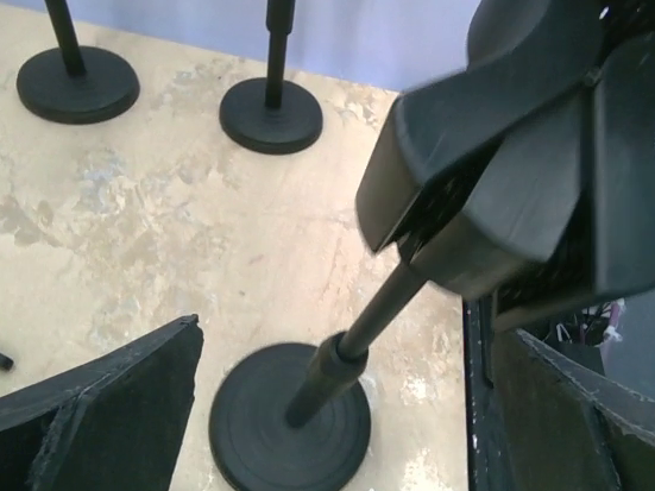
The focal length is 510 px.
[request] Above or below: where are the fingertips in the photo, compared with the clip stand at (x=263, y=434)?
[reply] above
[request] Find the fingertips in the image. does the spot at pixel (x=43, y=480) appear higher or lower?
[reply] lower
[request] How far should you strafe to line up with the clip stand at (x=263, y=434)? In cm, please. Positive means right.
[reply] -6.7
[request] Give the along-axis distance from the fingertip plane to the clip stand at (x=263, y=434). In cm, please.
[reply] 5.6
